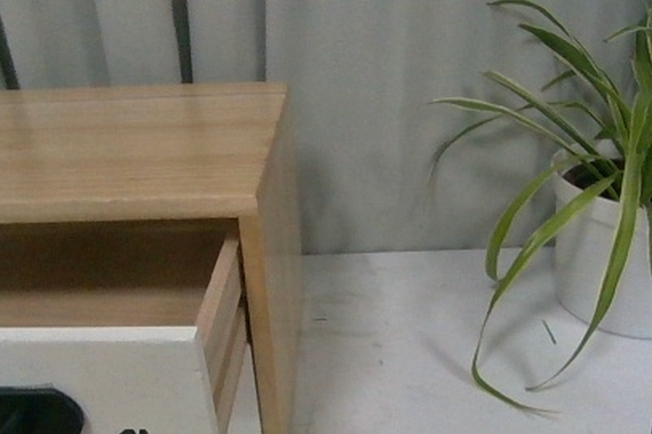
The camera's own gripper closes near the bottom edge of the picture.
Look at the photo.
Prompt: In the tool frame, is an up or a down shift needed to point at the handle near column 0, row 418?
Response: down

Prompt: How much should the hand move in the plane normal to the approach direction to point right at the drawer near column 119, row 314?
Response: 13.3 cm left / 13.4 cm down

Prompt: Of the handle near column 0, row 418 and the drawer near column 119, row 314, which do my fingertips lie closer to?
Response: handle

